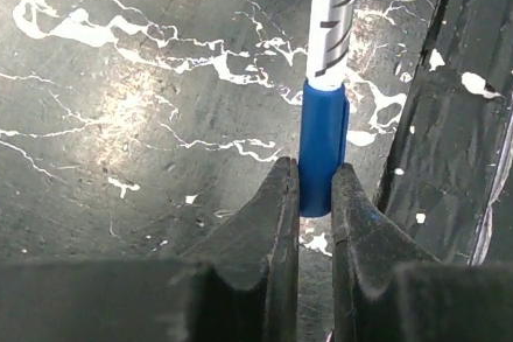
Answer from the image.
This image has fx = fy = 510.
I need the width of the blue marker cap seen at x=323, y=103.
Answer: Approx. 12 millimetres
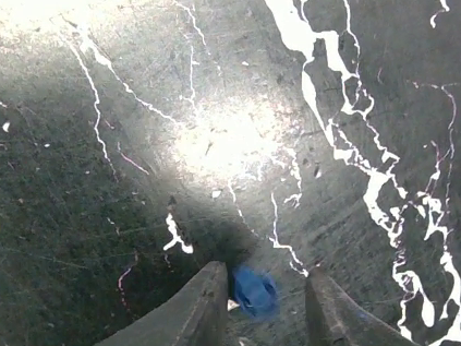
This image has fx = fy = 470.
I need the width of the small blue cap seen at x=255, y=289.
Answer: Approx. 17 millimetres
